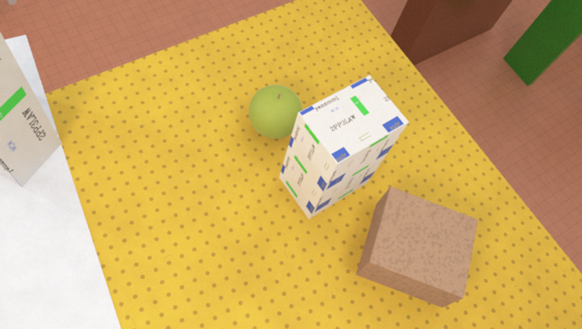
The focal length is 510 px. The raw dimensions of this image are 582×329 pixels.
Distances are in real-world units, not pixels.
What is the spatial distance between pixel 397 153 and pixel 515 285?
0.217 metres

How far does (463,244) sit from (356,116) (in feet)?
0.654

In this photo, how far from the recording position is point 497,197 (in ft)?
2.209

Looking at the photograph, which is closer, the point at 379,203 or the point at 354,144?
the point at 354,144

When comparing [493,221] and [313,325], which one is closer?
[313,325]

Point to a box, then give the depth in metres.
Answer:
(418, 248), 0.563 metres

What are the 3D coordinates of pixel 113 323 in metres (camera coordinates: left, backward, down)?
(0.188, -0.539, 0.168)

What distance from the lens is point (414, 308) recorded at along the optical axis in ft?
1.945

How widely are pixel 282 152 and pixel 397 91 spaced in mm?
198

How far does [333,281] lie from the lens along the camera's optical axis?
593 mm

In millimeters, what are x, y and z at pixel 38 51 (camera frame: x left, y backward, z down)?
(863, -1739, -385)

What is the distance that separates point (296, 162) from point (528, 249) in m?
0.325

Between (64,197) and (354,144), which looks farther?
(64,197)

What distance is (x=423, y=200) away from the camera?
0.590 m

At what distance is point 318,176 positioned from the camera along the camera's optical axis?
53.5 cm

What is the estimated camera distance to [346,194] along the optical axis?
635mm

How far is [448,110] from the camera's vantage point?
72.3 cm

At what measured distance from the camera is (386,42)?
0.761 m
